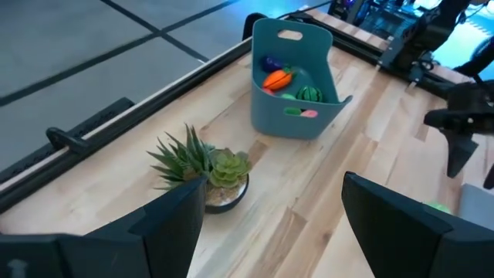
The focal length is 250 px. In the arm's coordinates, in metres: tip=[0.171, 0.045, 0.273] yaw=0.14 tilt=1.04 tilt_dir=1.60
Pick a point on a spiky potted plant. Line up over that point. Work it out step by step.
Spiky potted plant: pixel (191, 159)
Going straight down, the gripper lands: below the picture
Offset right in the picture ≈ -0.054 m
Offset up in the picture ≈ 0.136 m
Picture right, in the arm's axes = (cos(yaw), sin(yaw)) = (cos(0.14), sin(0.14)) = (0.990, 0.140)
Picture up, in the arm's axes = (-sin(yaw), cos(yaw)) = (-0.140, 0.990)
Move = offset right × picture right + offset up × picture up = -0.054 × (0.990, 0.140) + 0.136 × (-0.140, 0.990) = (-0.073, 0.127) m
New position = tip + move = (0.171, 0.045) + (-0.073, 0.127) = (0.098, 0.172) m
Length of the move = √((-0.073)² + 0.127²) = 0.146 m
Already lined up (within 0.02 m)? 0.146 ≥ 0.02, so no
